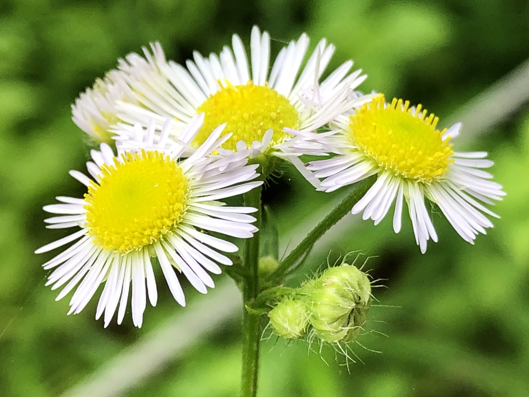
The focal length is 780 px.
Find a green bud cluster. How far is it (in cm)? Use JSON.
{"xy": [325, 306], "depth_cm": 4.8}
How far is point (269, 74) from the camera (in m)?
0.065
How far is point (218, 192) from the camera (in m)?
0.050
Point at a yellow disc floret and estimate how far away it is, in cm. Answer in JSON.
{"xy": [247, 114], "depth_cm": 5.3}
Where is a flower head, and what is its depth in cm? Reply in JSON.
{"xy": [247, 94], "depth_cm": 5.5}
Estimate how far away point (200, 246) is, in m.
0.049
